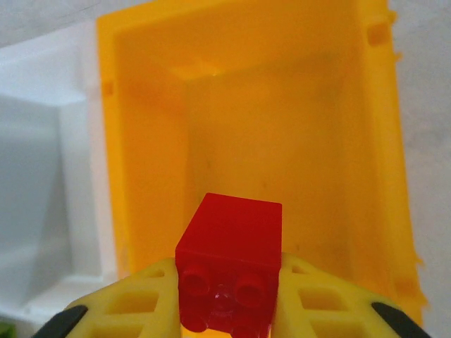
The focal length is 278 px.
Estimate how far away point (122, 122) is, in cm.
13.0
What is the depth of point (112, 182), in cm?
12.9
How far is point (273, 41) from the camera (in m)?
0.14
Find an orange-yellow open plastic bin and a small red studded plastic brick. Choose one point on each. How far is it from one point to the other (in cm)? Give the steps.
Orange-yellow open plastic bin: at (141, 141), depth: about 14.5 cm
Small red studded plastic brick: at (229, 246), depth: about 8.1 cm
Difference across the image: about 5.8 cm
Depth difference = 14.5 - 8.1 = 6.4 cm
Total distance = sqrt(difference across the image^2 + depth difference^2) = sqrt(5.8^2 + 6.4^2) = 8.6 cm
